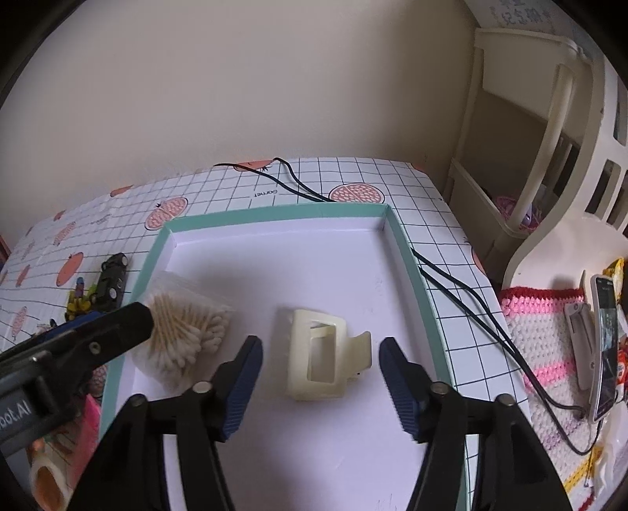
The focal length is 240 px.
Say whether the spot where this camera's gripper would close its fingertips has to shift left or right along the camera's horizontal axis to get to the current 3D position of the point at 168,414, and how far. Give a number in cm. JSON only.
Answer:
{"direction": "left", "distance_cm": 5.3}

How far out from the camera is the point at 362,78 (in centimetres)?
27.6

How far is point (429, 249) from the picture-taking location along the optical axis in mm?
227

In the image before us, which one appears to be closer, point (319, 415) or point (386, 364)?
point (386, 364)

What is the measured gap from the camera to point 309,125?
341mm

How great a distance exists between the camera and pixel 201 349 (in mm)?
147

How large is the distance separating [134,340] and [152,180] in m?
0.41

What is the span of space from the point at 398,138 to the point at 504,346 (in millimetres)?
361

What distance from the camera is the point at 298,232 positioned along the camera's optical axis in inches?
9.10

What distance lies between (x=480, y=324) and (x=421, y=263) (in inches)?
3.16

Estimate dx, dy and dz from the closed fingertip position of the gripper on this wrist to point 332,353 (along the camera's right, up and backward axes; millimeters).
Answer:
(7, -7, -5)

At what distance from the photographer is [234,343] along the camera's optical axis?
163 millimetres

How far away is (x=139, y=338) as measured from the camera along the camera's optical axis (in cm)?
8.8

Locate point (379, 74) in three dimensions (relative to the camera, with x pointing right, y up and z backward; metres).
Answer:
(0.095, 0.316, -0.268)

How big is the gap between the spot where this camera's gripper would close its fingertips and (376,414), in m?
0.06

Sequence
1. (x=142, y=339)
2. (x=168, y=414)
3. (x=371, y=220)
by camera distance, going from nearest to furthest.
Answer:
(x=168, y=414), (x=142, y=339), (x=371, y=220)

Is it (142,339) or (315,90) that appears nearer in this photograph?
(142,339)

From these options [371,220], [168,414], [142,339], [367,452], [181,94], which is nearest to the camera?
[168,414]

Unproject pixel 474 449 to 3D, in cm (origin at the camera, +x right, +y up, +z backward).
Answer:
(11.1, -12.2, -11.0)

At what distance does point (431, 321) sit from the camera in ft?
0.48

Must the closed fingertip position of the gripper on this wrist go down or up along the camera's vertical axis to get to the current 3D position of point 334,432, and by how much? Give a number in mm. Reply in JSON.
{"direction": "down", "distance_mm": 59}

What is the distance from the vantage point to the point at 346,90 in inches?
11.56

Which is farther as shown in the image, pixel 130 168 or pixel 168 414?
pixel 130 168

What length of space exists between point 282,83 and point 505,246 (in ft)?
1.32

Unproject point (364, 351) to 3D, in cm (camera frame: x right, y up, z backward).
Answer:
(2.6, -4.1, -12.8)

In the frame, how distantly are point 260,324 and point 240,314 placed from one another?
20mm

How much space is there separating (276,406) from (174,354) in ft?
0.24
